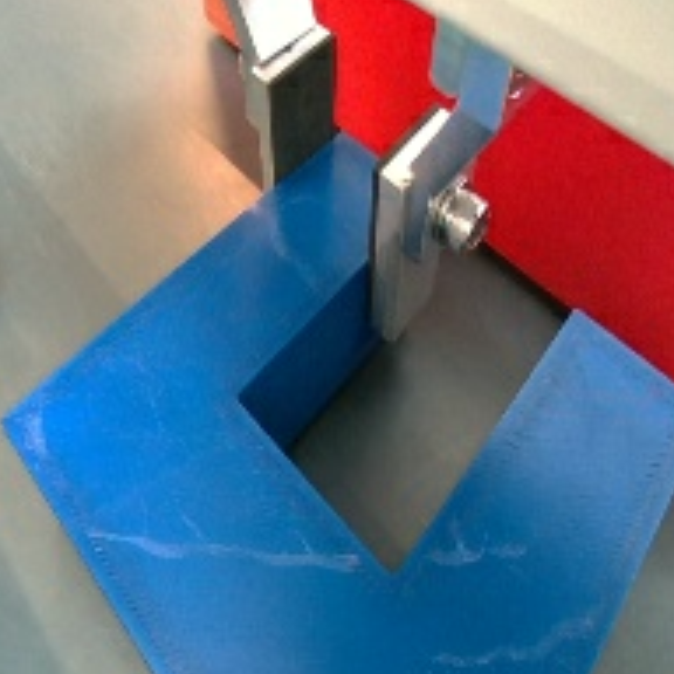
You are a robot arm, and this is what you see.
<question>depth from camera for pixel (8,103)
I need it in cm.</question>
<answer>20.7 cm.</answer>
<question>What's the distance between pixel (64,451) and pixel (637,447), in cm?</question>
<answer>11.9 cm.</answer>
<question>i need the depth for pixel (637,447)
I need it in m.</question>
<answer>0.116 m.</answer>
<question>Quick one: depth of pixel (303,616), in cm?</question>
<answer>9.5 cm.</answer>
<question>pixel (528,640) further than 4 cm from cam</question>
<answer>Yes.</answer>
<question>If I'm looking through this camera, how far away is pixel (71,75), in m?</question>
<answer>0.218 m.</answer>
